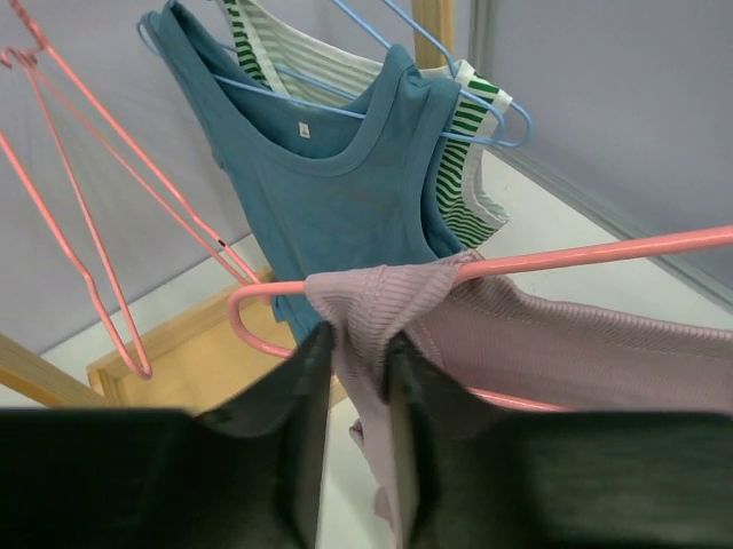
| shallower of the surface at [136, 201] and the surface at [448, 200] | surface at [448, 200] |
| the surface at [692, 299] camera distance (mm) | 635 |
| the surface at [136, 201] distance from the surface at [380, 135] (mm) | 454 |
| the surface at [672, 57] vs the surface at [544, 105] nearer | surface at [672, 57] |
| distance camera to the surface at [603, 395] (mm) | 173 |
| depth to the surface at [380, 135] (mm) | 365 |
